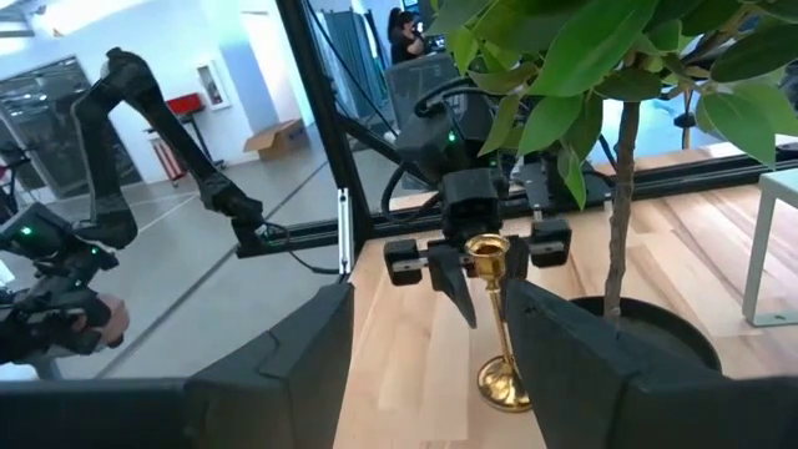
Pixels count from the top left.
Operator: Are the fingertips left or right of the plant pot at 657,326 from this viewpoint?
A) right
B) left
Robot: B
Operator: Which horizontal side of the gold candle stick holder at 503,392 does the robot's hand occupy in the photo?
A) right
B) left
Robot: B
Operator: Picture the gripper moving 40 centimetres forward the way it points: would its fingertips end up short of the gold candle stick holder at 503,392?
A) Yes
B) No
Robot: B
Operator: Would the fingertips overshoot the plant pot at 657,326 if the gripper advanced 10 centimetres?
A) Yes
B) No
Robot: B
